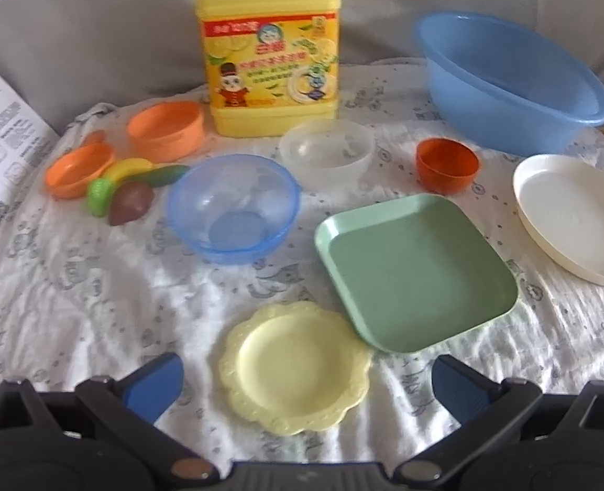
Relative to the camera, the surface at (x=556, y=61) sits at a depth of 43.9cm.
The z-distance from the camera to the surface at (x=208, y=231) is 34.0cm.
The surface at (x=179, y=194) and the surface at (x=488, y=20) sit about 50.4cm from each other.
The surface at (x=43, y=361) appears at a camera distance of 25.5cm.
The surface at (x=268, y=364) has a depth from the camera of 25.3cm.
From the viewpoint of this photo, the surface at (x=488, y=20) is 46.2cm away.
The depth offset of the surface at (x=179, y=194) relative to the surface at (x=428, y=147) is -7.0cm.
